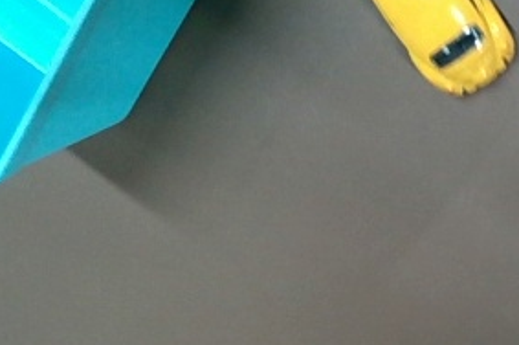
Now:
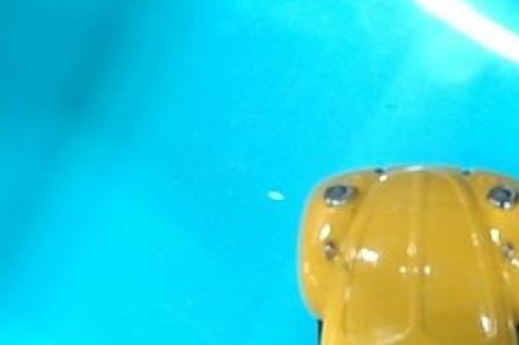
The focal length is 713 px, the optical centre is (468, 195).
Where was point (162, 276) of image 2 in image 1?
out of view
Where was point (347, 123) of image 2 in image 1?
out of view
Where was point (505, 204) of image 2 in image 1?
moved
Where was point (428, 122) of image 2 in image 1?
out of view
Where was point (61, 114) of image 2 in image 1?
out of view
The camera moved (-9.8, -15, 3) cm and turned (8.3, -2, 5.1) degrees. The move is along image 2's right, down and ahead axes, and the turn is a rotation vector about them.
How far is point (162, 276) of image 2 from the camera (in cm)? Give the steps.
Same point in image 1: out of view, so can't triangulate
Estimated depth ≈ 34.6 cm
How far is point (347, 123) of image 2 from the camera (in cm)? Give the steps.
Same point in image 1: out of view, so can't triangulate
Estimated depth ≈ 32.4 cm
